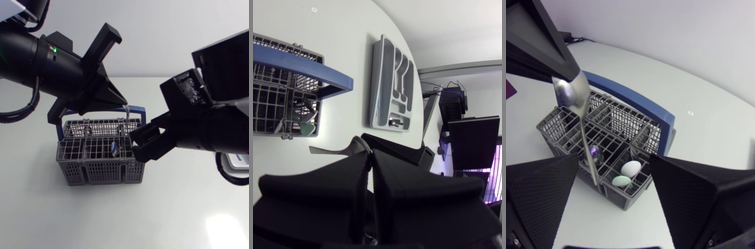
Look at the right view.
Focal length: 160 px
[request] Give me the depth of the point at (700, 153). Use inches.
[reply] 15.3 inches
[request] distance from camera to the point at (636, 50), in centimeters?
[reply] 76.4 centimeters
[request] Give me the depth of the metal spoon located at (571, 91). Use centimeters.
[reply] 8.5 centimeters
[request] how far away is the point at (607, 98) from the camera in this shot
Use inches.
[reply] 12.6 inches
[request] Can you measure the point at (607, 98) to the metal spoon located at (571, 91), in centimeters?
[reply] 23.8 centimeters
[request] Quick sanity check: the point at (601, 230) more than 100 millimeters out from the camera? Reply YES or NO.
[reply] YES
